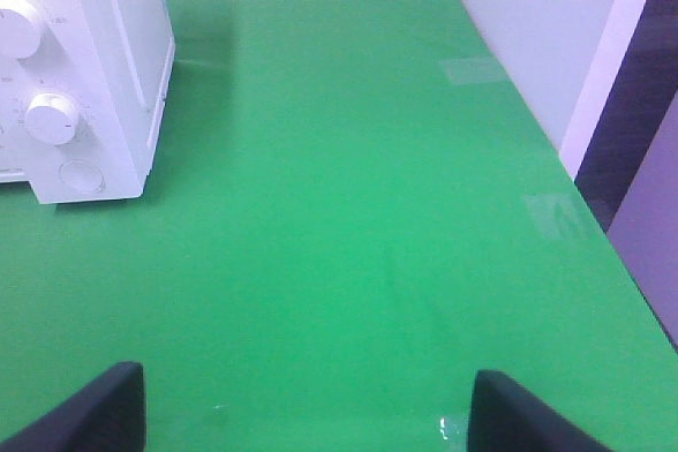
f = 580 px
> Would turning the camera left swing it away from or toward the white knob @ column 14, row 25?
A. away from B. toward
B. toward
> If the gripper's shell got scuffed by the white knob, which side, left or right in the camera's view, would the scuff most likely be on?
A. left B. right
A. left
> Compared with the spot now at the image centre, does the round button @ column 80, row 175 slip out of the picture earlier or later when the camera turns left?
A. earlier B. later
B. later
